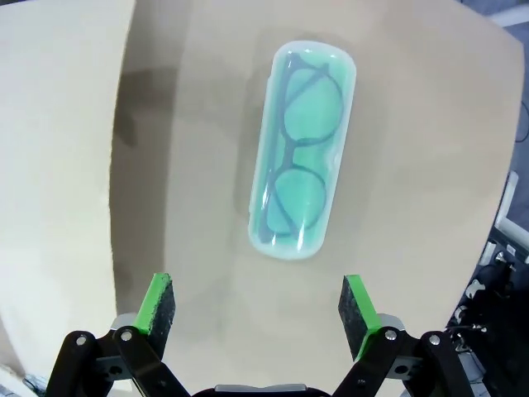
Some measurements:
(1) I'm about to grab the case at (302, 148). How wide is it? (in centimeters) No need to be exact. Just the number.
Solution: 6
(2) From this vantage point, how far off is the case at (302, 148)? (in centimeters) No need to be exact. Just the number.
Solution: 21
